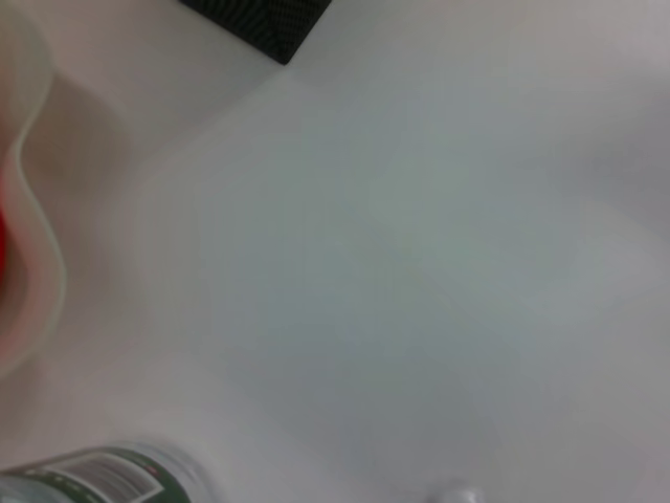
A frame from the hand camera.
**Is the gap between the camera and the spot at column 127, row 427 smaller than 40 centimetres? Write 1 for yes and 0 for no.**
1

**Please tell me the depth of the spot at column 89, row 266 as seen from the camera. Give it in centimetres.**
Approximately 22 centimetres.

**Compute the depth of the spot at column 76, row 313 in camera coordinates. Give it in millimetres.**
The camera is 218 millimetres from the spot at column 76, row 313.

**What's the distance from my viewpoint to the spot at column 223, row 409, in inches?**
8 inches from the camera.

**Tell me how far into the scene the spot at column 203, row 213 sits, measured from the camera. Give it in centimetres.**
Close to 22 centimetres.

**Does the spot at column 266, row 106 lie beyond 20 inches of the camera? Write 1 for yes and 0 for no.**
0

